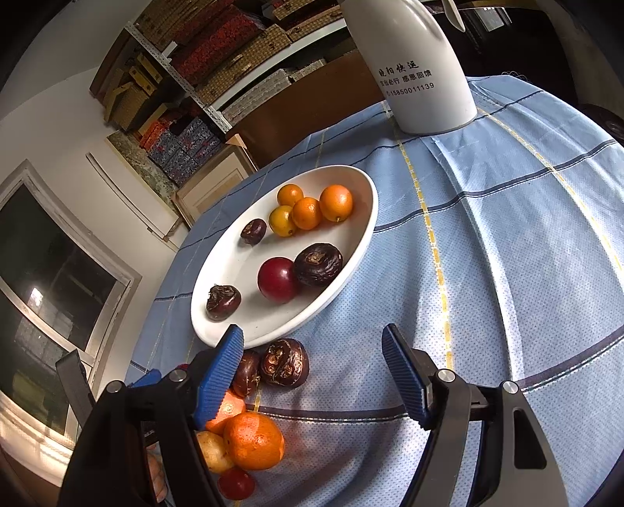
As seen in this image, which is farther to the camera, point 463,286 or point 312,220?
point 312,220

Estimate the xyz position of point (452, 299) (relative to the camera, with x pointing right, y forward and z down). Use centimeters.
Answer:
(9.6, 14.4, 2.3)

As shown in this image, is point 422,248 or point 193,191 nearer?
point 422,248

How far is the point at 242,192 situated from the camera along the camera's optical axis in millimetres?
584

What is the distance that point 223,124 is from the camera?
1.066 metres

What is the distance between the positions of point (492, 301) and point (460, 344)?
36mm

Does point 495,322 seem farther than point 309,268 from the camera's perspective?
No

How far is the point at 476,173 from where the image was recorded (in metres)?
0.192

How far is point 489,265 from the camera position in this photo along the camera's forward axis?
0.139 metres

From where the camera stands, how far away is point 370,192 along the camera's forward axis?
0.215 meters

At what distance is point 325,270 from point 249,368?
98mm

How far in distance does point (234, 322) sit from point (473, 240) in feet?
0.797

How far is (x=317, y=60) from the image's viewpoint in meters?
0.828

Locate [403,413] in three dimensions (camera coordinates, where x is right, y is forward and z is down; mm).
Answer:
(52, 112, 85)

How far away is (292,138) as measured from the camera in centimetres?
107.8

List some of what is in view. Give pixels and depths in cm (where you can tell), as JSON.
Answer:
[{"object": "red plum", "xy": [278, 280], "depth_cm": 20.3}, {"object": "small red fruit", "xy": [236, 484]}, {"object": "white oval plate", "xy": [234, 269], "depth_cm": 33.3}, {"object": "blue checked cloth", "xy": [507, 234], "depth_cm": 14.0}, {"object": "white jug", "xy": [413, 62]}]

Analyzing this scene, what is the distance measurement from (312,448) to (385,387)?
0.067 meters

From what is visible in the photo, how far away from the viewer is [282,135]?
106.9 cm
